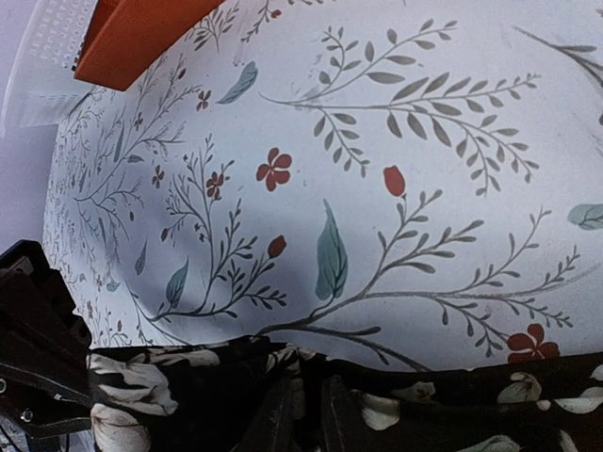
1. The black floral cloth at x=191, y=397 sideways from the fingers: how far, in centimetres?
Left by 3.1 cm
